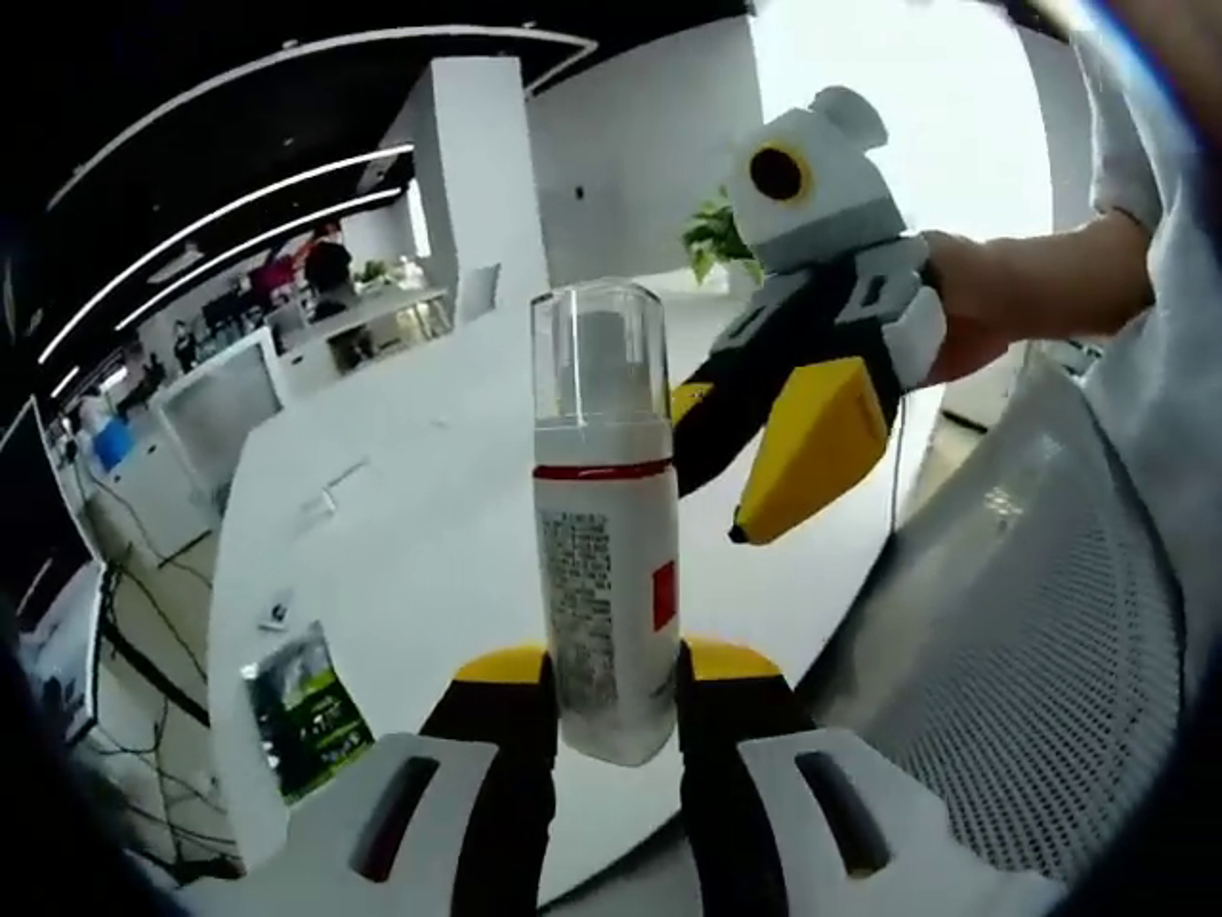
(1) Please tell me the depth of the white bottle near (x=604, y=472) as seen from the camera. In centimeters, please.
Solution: about 7.7 cm
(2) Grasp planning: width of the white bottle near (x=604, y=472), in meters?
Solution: about 0.029 m
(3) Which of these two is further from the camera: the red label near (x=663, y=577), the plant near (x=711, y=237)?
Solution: the plant
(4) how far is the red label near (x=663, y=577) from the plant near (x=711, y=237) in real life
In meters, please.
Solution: about 1.124 m
